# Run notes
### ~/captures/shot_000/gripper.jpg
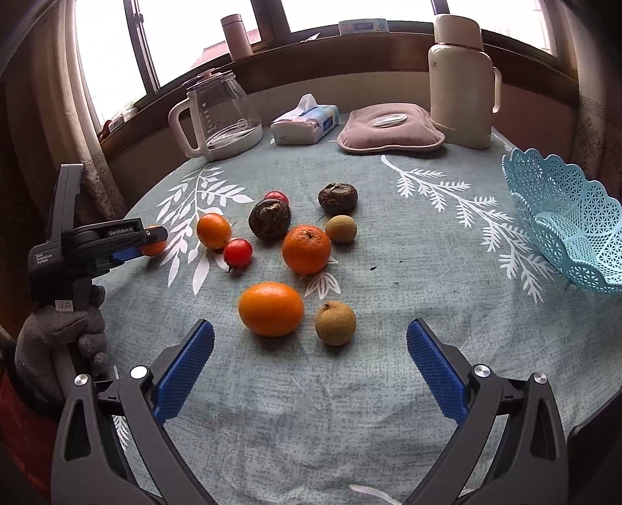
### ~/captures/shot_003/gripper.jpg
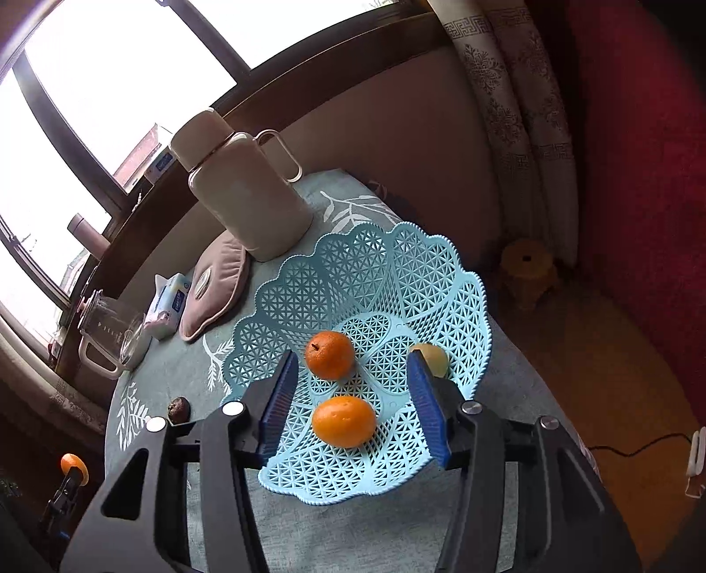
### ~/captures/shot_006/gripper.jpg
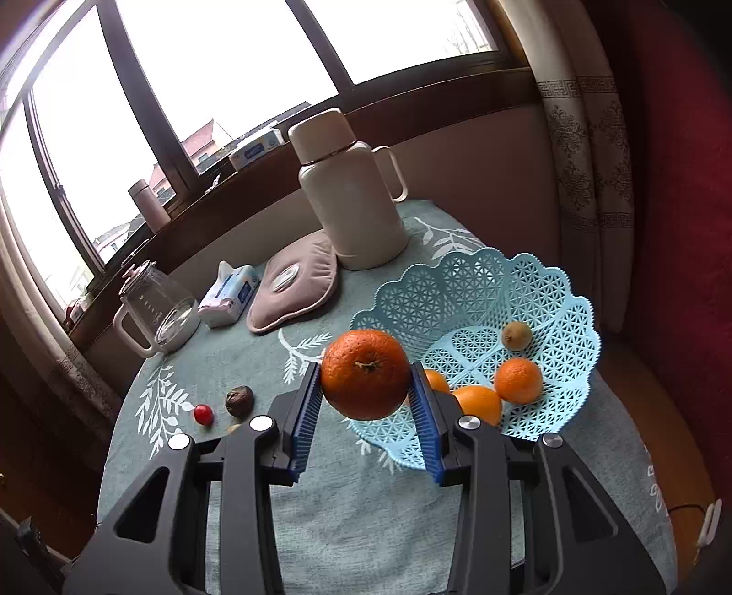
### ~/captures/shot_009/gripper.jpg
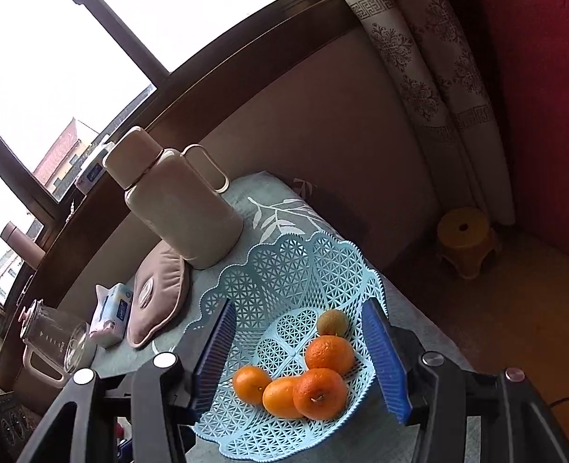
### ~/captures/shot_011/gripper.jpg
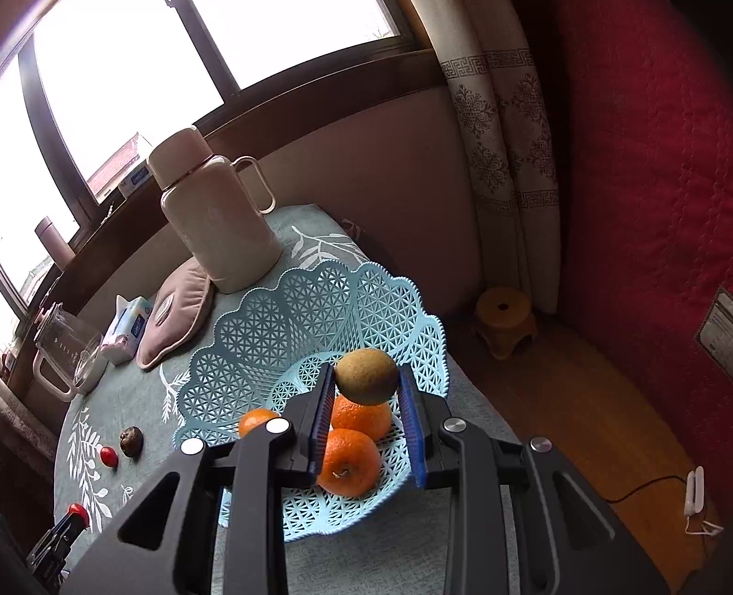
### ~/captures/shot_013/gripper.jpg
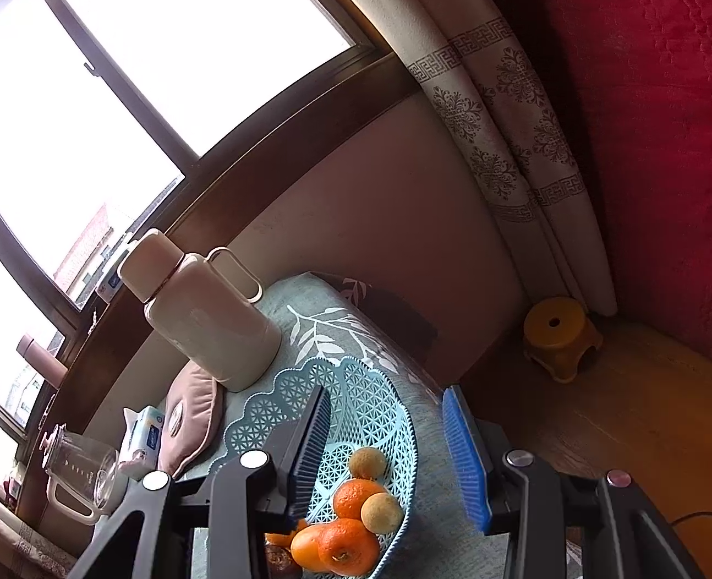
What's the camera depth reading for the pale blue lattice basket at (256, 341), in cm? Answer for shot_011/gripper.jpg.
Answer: 25.2 cm
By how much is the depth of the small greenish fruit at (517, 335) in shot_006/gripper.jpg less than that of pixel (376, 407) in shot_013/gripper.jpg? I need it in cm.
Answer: 3.5 cm
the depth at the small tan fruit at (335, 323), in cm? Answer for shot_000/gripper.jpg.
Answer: 13.7 cm
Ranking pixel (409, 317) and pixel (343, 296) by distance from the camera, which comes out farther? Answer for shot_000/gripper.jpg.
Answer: pixel (343, 296)
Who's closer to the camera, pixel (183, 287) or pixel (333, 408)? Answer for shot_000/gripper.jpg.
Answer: pixel (333, 408)
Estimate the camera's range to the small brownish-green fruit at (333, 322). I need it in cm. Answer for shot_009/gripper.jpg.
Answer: 23.6 cm
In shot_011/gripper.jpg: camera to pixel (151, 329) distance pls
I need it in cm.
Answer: 35.5 cm
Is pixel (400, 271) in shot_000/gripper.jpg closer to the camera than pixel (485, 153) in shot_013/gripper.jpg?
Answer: yes
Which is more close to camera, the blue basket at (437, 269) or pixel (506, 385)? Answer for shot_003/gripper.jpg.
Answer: pixel (506, 385)
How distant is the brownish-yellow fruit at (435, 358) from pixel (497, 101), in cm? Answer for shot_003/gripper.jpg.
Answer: 68.8 cm
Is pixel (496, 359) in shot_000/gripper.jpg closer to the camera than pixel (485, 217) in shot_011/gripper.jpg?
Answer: yes
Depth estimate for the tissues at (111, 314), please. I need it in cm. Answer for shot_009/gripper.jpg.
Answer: 49.5 cm
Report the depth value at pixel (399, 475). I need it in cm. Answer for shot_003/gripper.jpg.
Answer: 11.1 cm
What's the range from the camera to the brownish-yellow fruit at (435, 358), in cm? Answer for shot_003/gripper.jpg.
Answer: 15.9 cm
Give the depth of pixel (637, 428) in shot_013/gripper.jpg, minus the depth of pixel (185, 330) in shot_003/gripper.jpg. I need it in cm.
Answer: 18.6 cm
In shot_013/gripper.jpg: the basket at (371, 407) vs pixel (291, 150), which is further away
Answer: pixel (291, 150)
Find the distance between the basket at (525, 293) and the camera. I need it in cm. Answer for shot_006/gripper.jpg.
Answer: 23.7 cm
